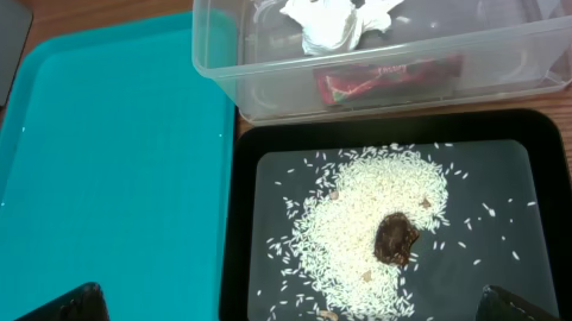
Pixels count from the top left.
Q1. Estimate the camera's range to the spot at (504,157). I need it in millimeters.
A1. 336 mm

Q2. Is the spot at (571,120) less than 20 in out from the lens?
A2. yep

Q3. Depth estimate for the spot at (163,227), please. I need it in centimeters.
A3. 39.0 cm

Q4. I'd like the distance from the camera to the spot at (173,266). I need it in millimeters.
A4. 372 mm

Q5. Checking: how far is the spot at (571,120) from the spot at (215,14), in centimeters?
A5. 34.1 cm

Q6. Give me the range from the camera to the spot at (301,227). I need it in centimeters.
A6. 35.6 cm

